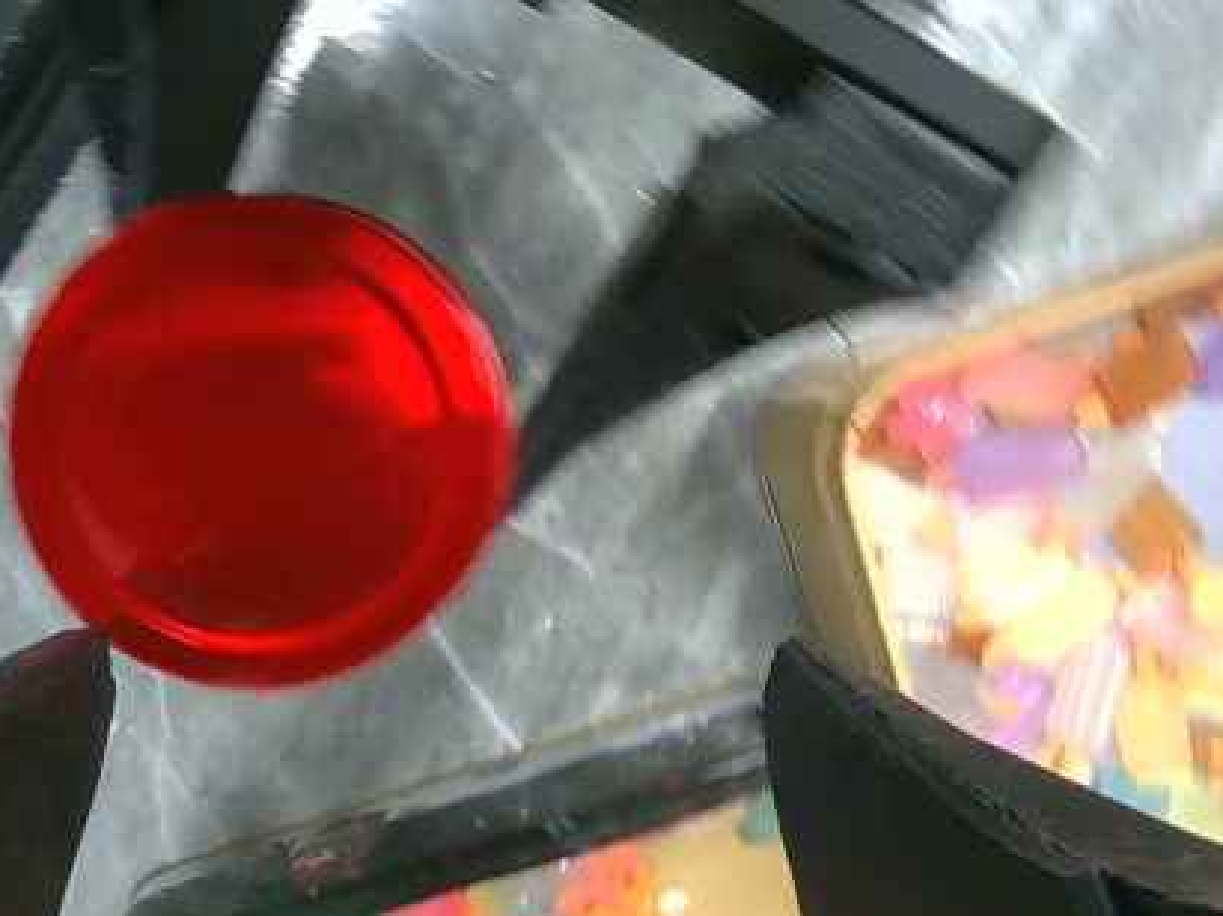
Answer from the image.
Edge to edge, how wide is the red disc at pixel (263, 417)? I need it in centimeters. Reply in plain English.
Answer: I'd estimate 6.2 centimetres.
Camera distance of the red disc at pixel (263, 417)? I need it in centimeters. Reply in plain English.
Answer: 14.4 centimetres from the camera.
